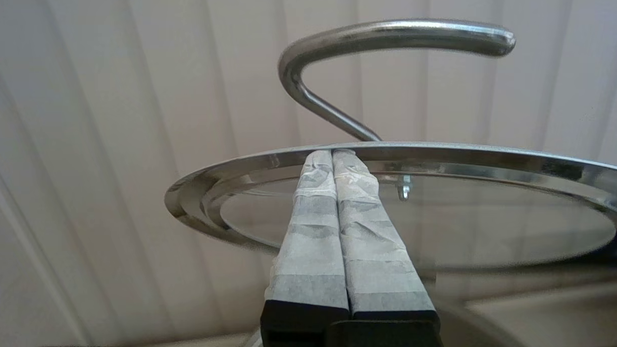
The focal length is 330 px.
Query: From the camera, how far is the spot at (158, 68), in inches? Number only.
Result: 14.2
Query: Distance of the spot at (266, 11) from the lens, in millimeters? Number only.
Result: 345
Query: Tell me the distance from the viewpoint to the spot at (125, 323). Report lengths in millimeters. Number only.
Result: 492
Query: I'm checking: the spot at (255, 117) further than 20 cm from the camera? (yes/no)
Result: Yes.
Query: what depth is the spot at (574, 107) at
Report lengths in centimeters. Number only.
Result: 40.4
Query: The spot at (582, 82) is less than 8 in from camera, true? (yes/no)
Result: No.
